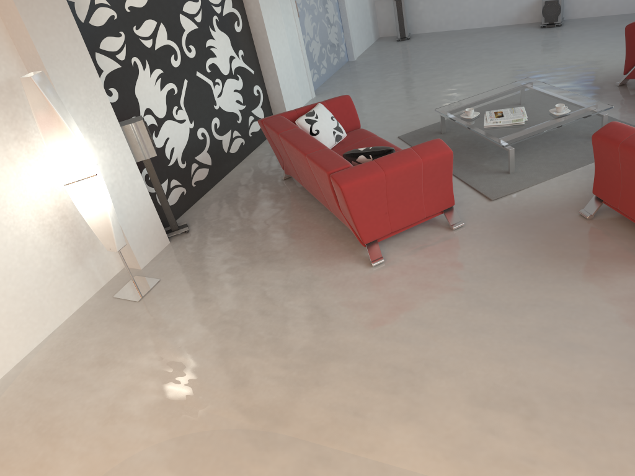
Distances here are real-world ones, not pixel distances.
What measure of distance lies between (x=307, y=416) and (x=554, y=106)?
365 centimetres

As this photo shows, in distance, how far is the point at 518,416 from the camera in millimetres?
2765

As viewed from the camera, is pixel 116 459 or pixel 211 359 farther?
pixel 211 359

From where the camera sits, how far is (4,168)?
377 cm

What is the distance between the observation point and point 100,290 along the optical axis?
4.56m

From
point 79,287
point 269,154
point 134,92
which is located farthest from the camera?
point 269,154

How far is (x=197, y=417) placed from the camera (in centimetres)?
320

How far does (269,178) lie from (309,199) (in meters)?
0.74

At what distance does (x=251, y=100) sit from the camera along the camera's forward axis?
6.25 meters

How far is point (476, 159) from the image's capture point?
16.6 ft

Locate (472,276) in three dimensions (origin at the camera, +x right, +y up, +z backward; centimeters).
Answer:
(105, -26, -373)

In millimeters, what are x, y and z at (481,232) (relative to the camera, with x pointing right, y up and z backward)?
(1229, 40, -4121)

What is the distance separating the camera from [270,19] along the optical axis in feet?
20.0

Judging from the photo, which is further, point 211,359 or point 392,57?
point 392,57

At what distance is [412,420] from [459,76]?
17.3 ft

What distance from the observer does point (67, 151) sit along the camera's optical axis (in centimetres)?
370

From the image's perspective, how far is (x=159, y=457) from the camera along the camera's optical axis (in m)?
3.01

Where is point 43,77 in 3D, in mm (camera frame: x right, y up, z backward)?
(-1759, 1030, -3532)

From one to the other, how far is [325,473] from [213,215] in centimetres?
306

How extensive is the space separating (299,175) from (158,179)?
4.04ft

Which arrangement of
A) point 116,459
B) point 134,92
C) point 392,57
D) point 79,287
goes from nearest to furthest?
1. point 116,459
2. point 79,287
3. point 134,92
4. point 392,57

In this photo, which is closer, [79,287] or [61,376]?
[61,376]

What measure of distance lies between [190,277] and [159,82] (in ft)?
6.09
